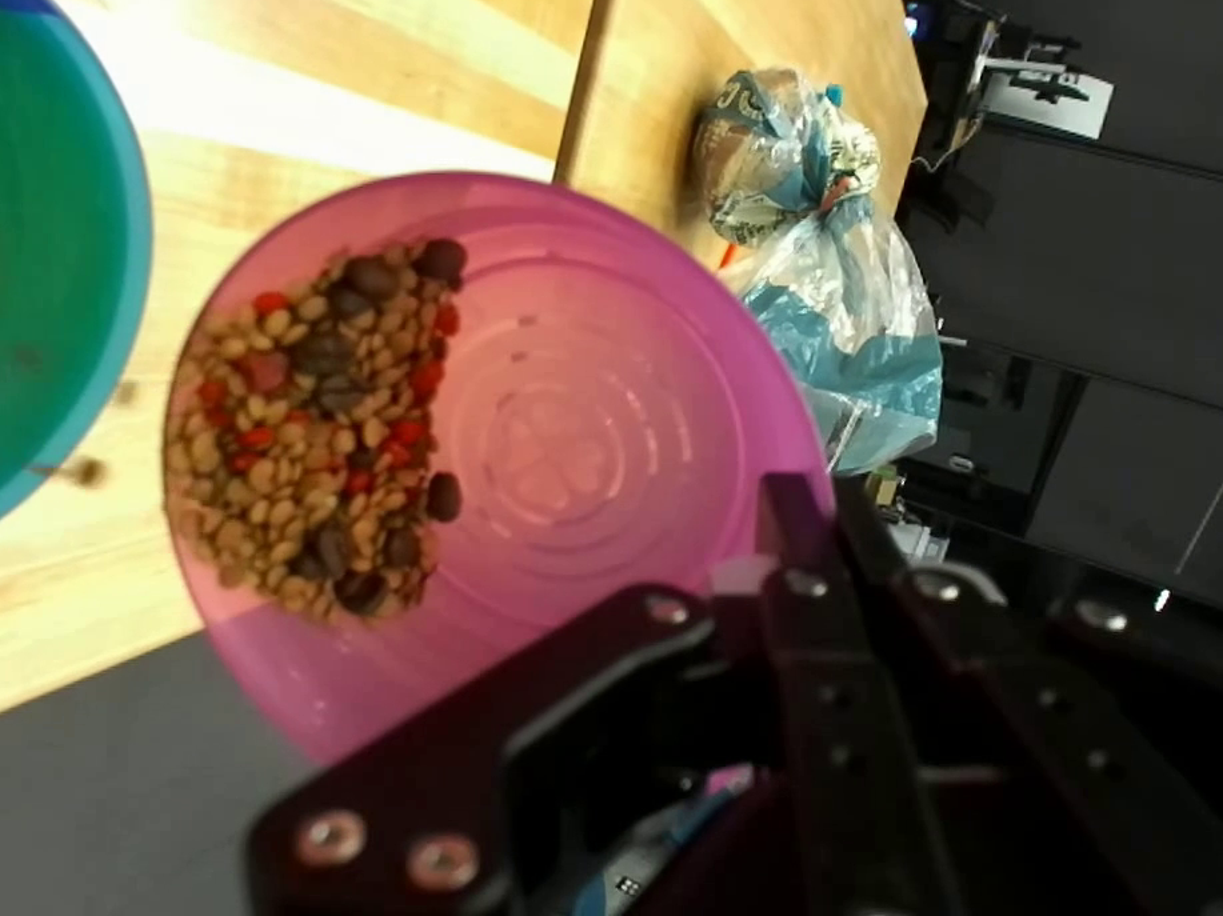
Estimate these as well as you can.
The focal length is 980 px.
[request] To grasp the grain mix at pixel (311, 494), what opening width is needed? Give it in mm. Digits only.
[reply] 45
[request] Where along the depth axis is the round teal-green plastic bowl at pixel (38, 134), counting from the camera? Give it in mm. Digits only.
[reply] 201
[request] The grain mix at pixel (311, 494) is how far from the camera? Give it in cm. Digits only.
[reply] 17.6
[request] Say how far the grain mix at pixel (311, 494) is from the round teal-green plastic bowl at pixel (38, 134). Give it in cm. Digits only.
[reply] 10.0
